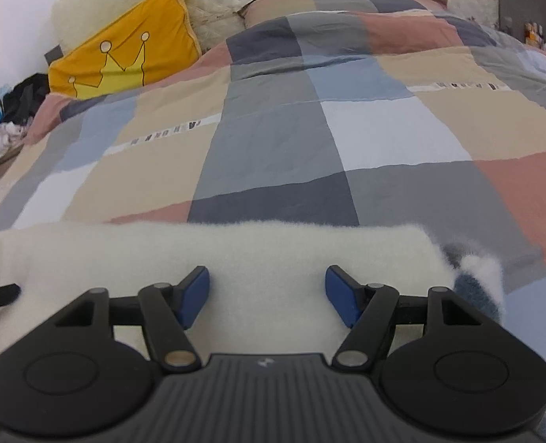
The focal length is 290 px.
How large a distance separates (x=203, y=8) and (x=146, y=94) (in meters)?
0.428

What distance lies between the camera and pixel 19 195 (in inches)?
18.24

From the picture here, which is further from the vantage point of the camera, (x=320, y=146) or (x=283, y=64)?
(x=283, y=64)

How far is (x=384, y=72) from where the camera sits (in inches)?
19.26

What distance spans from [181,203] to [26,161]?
0.674 metres

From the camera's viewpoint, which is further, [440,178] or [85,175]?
[85,175]

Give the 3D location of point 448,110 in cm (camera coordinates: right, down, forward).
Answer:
(26.7, -16.4, 36.4)

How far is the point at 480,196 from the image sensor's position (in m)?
0.240

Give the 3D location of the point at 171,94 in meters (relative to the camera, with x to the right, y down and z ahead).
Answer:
(-0.231, -0.286, 0.593)

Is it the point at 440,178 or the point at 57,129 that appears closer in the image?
the point at 440,178

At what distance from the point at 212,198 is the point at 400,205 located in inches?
7.44

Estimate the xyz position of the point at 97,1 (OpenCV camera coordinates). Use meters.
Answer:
(-0.654, -0.807, 0.707)

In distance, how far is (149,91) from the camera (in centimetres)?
63.3

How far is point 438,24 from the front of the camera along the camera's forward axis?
50.9cm

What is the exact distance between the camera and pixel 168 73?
749 mm

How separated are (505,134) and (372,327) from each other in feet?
1.317

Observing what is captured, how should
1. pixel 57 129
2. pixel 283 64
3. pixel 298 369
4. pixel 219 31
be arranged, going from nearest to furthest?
1. pixel 298 369
2. pixel 283 64
3. pixel 57 129
4. pixel 219 31

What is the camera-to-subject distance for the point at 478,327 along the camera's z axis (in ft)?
0.200

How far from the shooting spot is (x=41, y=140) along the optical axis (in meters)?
0.655

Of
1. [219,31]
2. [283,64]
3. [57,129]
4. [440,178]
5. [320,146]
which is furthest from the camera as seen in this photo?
[219,31]

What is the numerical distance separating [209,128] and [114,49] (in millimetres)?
659

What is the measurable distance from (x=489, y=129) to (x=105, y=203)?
547 mm

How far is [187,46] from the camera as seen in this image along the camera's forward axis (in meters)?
0.758
